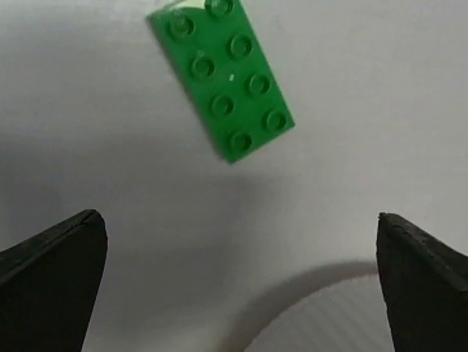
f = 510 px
### Is 10 cm more than the distance from the fingertips to the green lego at (223, 68)?
Yes.

